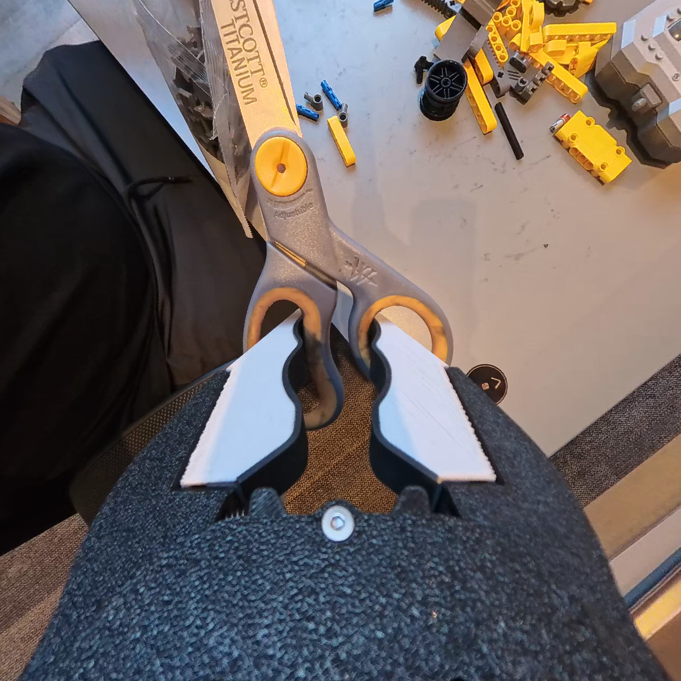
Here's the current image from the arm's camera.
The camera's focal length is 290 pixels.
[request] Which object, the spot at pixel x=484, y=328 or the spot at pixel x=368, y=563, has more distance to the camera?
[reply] Measured from the camera, the farther of the spot at pixel x=484, y=328 and the spot at pixel x=368, y=563 is the spot at pixel x=484, y=328.
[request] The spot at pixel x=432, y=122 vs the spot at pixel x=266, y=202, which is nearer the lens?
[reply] Of the two, the spot at pixel x=432, y=122 and the spot at pixel x=266, y=202, the one nearest the camera is the spot at pixel x=266, y=202.
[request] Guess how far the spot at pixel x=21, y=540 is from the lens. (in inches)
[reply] The spot at pixel x=21, y=540 lies at roughly 12 in from the camera.
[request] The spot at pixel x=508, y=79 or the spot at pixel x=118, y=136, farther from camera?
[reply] Comparing the spot at pixel x=118, y=136 and the spot at pixel x=508, y=79, the more distant object is the spot at pixel x=118, y=136.
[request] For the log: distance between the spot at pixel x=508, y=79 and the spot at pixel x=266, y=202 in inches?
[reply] A string stretched from the spot at pixel x=508, y=79 to the spot at pixel x=266, y=202 would measure 10 in.
